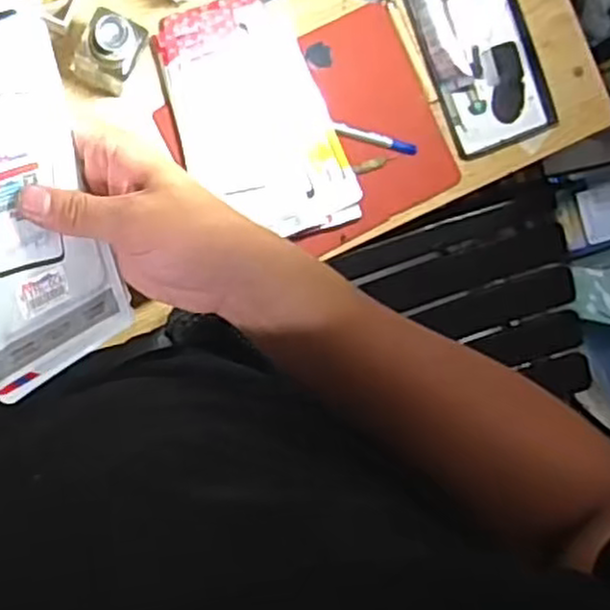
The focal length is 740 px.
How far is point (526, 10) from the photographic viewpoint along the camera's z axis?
2.474 feet

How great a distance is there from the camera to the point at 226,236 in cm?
37.3

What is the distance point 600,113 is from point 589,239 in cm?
39.2

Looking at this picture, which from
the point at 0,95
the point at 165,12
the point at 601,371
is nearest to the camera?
the point at 0,95

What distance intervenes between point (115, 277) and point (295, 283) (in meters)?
0.103

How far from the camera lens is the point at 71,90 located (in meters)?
0.651

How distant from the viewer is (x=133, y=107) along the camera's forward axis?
0.668m

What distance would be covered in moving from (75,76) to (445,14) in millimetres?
351

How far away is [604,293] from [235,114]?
2.219ft

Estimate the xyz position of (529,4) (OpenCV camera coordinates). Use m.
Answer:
(0.216, -0.298, 0.755)

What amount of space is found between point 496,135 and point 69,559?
1.819ft

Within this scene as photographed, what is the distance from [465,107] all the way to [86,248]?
47.8 centimetres

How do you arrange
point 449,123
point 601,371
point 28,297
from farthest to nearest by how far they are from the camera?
point 601,371 → point 449,123 → point 28,297

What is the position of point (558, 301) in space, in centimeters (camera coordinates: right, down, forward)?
(33.0, -1.2, 108.9)

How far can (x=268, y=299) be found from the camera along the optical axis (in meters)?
0.396

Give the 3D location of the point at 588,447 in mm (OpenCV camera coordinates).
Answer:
(138, 69, 420)

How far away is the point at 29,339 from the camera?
0.380 meters

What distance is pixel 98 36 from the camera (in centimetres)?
55.5

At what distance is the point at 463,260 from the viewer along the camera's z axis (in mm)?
1223

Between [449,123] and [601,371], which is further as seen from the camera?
[601,371]

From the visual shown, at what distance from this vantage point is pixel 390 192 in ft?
2.451

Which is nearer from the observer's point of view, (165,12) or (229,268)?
(229,268)

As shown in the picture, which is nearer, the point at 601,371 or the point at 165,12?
the point at 165,12
